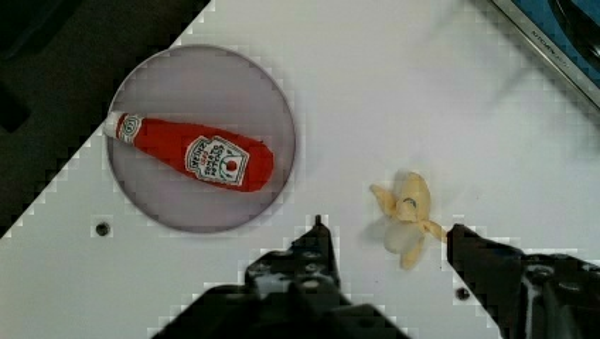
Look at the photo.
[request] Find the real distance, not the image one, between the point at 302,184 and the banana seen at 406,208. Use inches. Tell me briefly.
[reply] Around 5.6 inches.
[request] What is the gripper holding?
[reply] Nothing
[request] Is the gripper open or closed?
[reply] Open
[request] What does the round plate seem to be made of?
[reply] The plate seems to be made of plastic.
